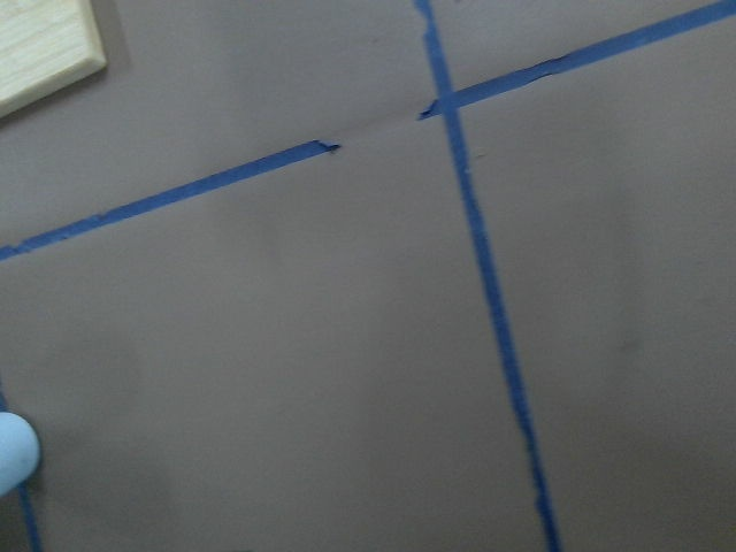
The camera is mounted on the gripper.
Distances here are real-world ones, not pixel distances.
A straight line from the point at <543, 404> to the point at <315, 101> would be 0.241 m long.
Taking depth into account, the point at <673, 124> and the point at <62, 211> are 0.416 m apart.
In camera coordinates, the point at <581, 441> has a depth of 0.324 m.
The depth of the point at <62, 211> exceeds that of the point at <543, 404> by 0.071 m.
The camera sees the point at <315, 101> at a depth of 0.348 m.
